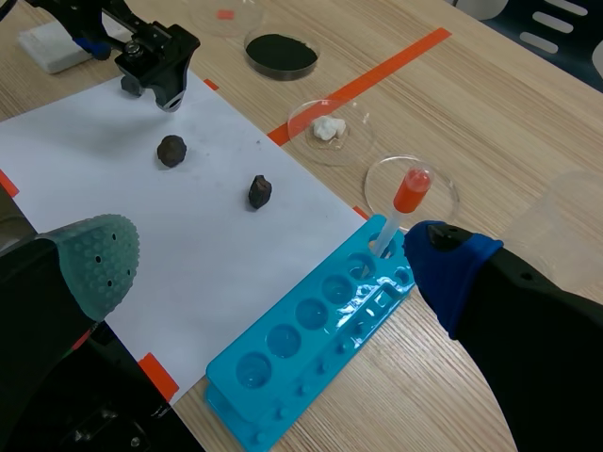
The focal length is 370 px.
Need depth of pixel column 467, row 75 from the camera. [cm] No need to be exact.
46 cm

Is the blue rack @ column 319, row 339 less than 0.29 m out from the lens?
yes

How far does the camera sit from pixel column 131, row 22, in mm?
280 mm

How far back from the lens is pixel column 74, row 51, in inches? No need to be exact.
15 in

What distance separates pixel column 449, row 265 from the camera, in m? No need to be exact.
0.10 m

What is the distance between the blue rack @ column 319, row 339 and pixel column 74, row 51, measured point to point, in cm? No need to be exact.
39 cm

